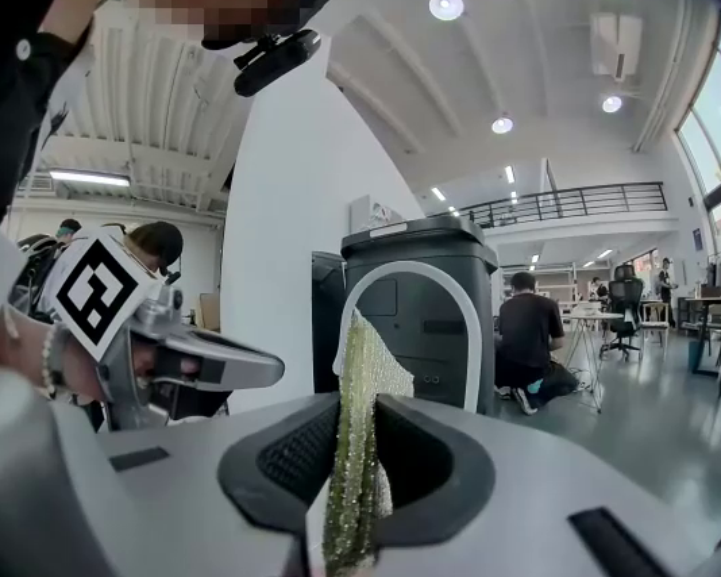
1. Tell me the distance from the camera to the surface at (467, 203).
202.1 inches
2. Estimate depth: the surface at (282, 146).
23.3 inches
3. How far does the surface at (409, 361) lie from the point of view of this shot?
24.1 inches
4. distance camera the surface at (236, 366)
5.3 inches
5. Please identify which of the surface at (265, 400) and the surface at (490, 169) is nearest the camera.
The surface at (265, 400)
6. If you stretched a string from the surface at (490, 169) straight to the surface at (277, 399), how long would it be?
237.4 inches
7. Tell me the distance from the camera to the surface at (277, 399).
21.0 inches
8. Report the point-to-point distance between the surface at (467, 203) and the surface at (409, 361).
235.1 inches
